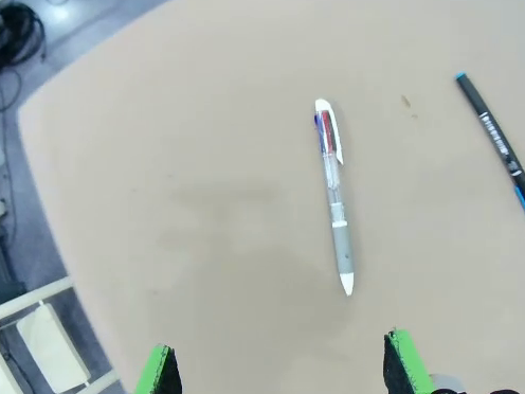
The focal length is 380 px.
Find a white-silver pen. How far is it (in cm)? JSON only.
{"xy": [335, 202], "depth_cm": 26.9}
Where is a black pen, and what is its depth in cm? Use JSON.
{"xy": [503, 148], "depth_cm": 24.3}
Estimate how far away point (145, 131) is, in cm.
29.2
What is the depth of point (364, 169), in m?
0.271
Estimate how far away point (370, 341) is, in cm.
28.4
